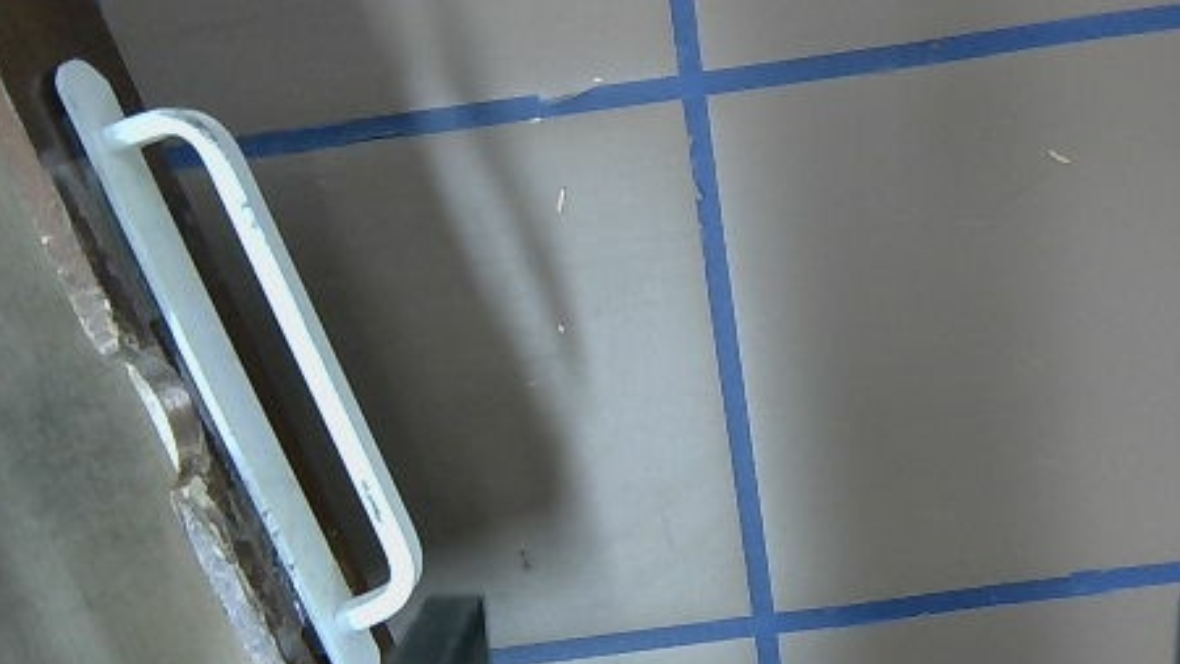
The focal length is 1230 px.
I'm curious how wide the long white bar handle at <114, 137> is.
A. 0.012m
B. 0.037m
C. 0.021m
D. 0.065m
B
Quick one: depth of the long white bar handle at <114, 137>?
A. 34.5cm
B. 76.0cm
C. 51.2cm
A
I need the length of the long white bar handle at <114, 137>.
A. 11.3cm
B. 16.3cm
B
